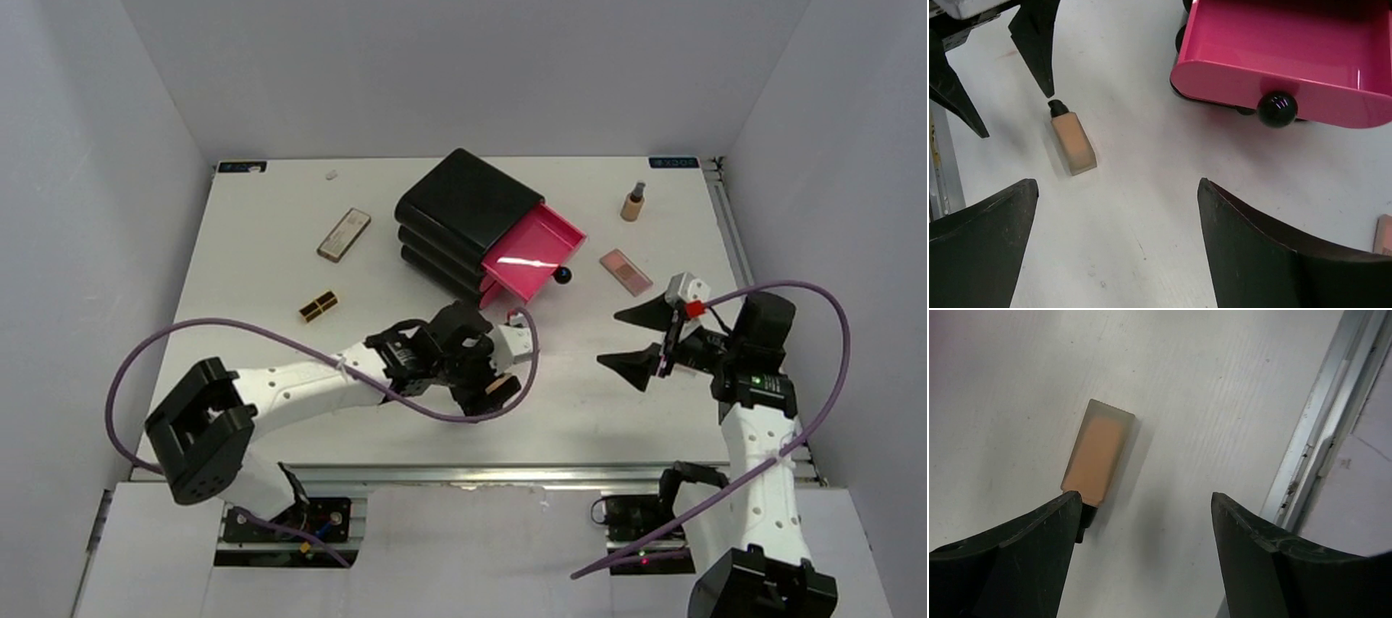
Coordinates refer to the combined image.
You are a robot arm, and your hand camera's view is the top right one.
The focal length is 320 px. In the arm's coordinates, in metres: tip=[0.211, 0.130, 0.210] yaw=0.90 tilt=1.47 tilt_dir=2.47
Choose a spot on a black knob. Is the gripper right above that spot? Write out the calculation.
Black knob: pixel (1277, 108)
Spot straight below the gripper: (1119, 279)
Gap right in the picture ≈ 0.117 m
Gap up in the picture ≈ 0.093 m
Picture right, in the arm's axes = (cos(yaw), sin(yaw)) = (cos(0.90), sin(0.90)) = (0.622, 0.783)
Picture up, in the arm's axes = (-sin(yaw), cos(yaw)) = (-0.783, 0.622)
Move = gap right × picture right + gap up × picture up = 0.117 × (0.622, 0.783) + 0.093 × (-0.783, 0.622) = (0.000, 0.149) m
Target = tip + move = (0.211, 0.130) + (0.000, 0.149) = (0.211, 0.279) m
Distance to move = √(0.000² + 0.149²) = 0.149 m
Lined up (within 0.02 m)? 0.149 ≥ 0.02, so no
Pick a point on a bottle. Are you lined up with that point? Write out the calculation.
Bottle: pixel (1073, 142)
Spot straight below the gripper: (1119, 279)
Gap right in the picture ≈ -0.054 m
Gap up in the picture ≈ 0.139 m
Picture right, in the arm's axes = (cos(yaw), sin(yaw)) = (cos(0.90), sin(0.90)) = (0.622, 0.783)
Picture up, in the arm's axes = (-sin(yaw), cos(yaw)) = (-0.783, 0.622)
Move = gap right × picture right + gap up × picture up = -0.054 × (0.622, 0.783) + 0.139 × (-0.783, 0.622) = (-0.142, 0.044) m
Target = tip + move = (0.211, 0.130) + (-0.142, 0.044) = (0.069, 0.174) m
Distance to move = √((-0.142)² + 0.044²) = 0.149 m
Lined up (within 0.02 m)? 0.149 ≥ 0.02, so no
